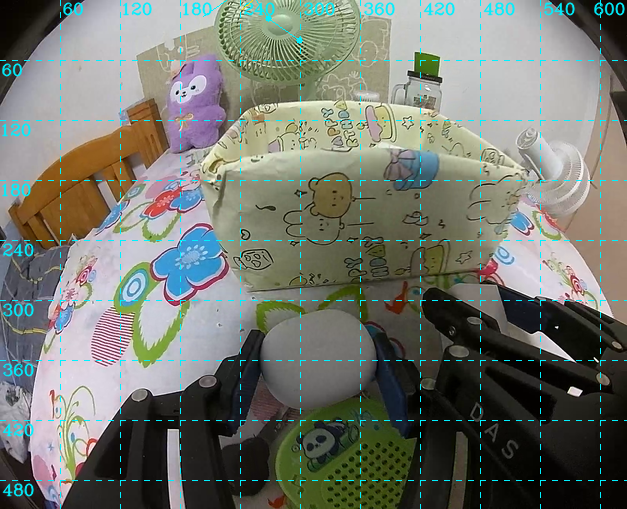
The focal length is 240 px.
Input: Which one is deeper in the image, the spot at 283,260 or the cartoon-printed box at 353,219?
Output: The spot at 283,260, I'd say.
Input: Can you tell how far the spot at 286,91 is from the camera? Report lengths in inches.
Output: It's roughly 16.6 inches from the lens.
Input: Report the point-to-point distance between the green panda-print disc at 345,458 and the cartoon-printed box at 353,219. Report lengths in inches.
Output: They're about 4.8 inches apart.
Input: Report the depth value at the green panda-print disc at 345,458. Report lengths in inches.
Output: The green panda-print disc at 345,458 sits about 3.6 inches away.
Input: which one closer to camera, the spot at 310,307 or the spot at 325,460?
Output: That would be the spot at 325,460.
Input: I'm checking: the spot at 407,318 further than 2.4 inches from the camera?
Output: Yes.
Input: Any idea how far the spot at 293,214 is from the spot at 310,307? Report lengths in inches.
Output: Somewhere around 2.7 inches.
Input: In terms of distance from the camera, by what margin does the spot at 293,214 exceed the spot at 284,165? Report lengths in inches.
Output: Around 0.8 inches deeper.
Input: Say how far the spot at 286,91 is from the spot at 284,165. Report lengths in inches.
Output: Looks like 19.5 inches.
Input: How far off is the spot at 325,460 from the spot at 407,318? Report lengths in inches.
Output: It's about 4.0 inches.
